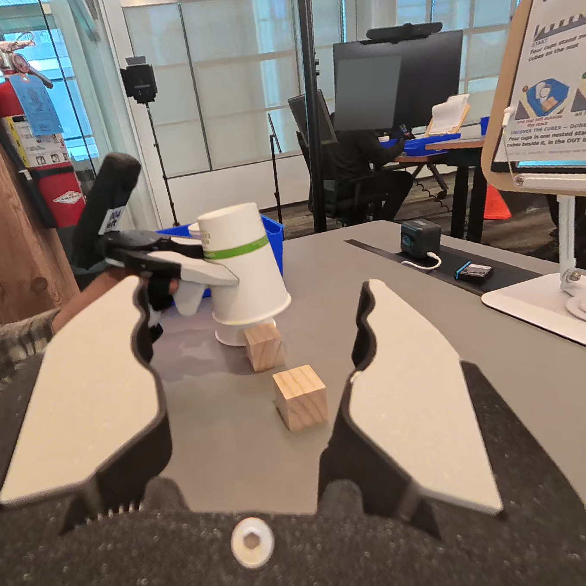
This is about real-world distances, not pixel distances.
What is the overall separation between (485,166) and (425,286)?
182 millimetres

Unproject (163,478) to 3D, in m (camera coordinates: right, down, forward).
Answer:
(-0.025, 0.036, 0.063)

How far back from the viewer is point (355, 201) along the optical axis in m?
2.68

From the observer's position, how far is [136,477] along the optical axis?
0.06 metres

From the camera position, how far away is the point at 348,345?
436 mm

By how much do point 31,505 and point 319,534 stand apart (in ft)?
0.15

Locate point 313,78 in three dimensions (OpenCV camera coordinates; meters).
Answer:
(0.067, -0.803, 1.354)

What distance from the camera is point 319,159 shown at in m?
1.49

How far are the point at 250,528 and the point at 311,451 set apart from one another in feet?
0.86

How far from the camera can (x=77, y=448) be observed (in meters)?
0.06

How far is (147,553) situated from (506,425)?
7.1 centimetres

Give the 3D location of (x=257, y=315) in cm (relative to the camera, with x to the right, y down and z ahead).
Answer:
(-3.9, 2.5, 35.5)

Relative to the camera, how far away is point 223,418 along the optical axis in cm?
33.6

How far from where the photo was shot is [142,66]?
300.8 centimetres

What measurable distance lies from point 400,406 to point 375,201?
114.18 inches

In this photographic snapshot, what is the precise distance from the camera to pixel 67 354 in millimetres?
81

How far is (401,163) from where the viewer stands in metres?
2.73
